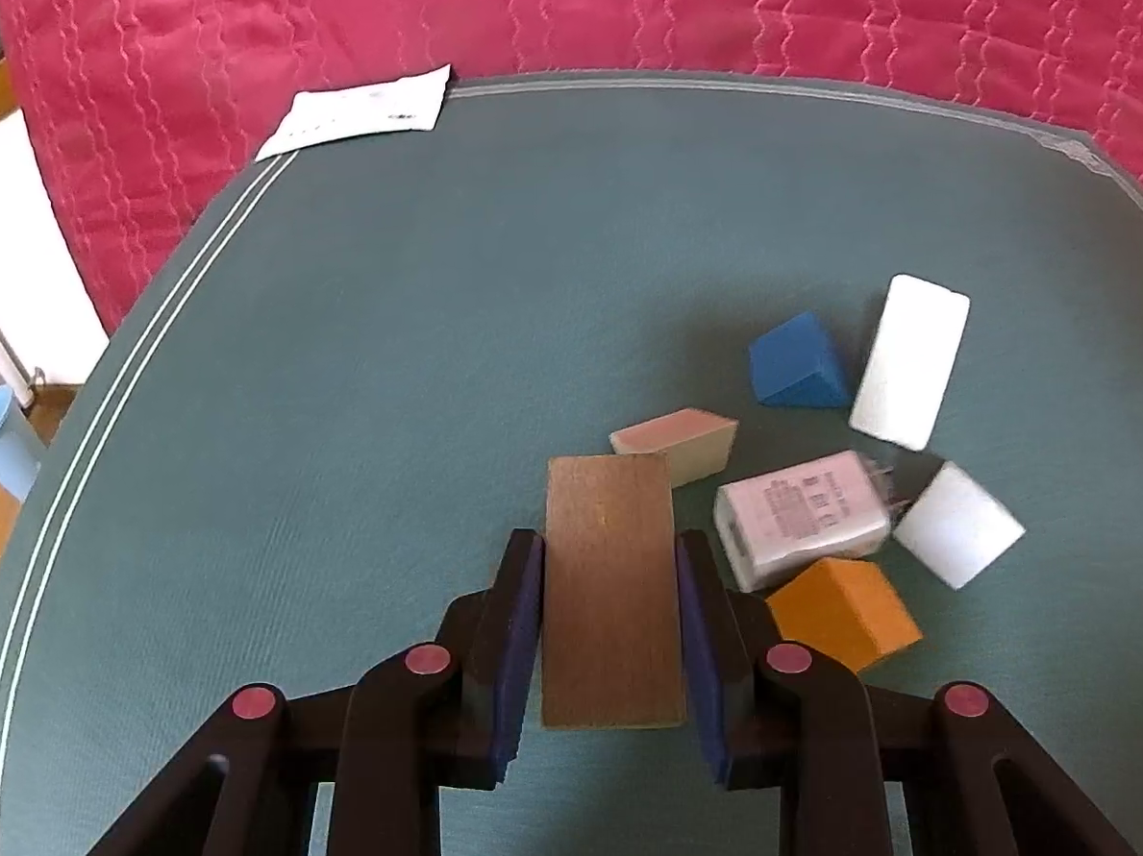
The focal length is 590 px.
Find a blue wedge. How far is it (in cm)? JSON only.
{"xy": [799, 363], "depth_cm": 19.8}
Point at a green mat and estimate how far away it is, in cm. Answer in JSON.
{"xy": [340, 407], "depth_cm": 20.9}
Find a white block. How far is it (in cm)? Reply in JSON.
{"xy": [909, 363], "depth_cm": 18.8}
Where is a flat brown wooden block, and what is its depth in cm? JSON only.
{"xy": [611, 592], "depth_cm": 10.8}
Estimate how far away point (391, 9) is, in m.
0.389
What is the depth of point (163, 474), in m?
0.187
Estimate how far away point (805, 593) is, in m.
0.136
